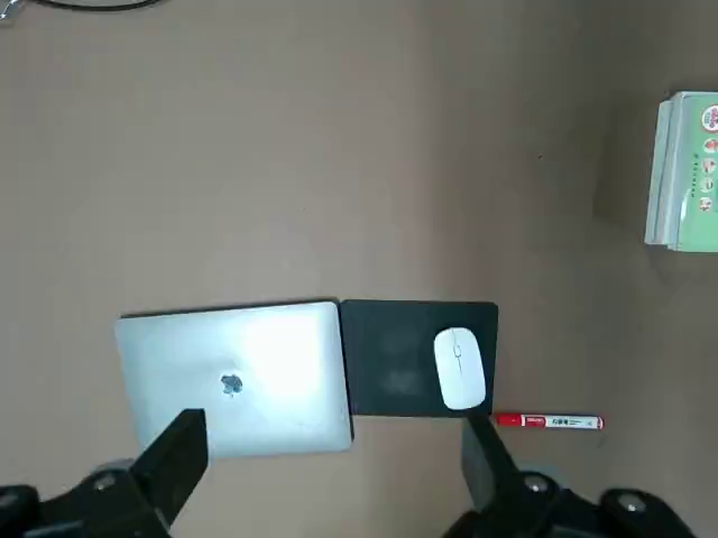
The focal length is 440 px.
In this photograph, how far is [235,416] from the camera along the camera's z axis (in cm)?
60.3

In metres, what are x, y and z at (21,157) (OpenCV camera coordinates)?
(-0.442, -0.154, 0.563)

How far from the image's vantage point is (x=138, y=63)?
0.539 meters

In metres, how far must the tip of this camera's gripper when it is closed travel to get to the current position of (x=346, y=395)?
0.453

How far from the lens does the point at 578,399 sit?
0.587 metres

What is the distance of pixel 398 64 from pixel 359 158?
0.400 feet

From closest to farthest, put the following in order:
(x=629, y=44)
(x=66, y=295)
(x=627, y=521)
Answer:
(x=627, y=521), (x=629, y=44), (x=66, y=295)

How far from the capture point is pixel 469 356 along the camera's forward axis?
22.03 inches

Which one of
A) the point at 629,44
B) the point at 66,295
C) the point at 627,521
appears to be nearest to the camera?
the point at 627,521

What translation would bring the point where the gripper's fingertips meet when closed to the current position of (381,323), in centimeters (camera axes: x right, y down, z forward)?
(3.6, 1.3, 42.3)

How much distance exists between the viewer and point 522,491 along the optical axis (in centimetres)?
9.3

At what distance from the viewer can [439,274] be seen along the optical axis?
0.567 meters

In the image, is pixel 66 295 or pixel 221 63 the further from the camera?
pixel 66 295

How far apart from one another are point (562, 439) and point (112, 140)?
0.721 m

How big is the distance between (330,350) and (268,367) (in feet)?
0.287

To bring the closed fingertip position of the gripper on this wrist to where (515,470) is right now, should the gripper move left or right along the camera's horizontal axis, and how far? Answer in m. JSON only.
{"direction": "right", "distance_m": 0.046}

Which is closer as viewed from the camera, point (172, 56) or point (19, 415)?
point (172, 56)

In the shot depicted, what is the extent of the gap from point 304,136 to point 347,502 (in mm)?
513

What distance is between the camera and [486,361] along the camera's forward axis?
57.9cm

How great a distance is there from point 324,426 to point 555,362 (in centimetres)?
32.5

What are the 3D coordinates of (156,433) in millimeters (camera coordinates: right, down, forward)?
(-290, 224, 613)

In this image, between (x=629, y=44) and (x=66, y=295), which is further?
(x=66, y=295)

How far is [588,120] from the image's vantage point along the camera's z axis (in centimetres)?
52.9

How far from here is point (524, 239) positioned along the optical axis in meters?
0.556

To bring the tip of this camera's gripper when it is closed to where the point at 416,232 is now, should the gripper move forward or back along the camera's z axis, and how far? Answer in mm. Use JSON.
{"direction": "forward", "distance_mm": 404}

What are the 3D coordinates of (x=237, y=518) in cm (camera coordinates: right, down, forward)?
(-18.2, 35.9, 63.7)

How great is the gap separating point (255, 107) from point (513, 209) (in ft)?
1.144
